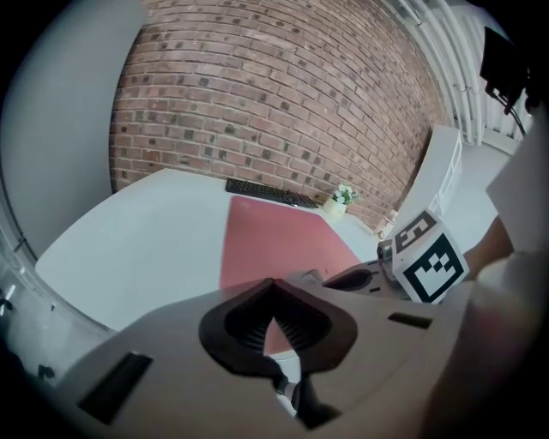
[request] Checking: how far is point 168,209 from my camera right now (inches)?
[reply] Maybe 10.4 in.
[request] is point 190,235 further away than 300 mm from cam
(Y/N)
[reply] N.
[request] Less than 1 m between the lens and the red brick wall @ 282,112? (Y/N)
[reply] Y.
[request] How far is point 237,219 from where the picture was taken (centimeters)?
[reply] 33.4 cm or so.
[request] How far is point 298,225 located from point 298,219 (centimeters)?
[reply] approx 5.1 cm
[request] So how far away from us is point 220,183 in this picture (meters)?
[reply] About 0.519 m from the camera.
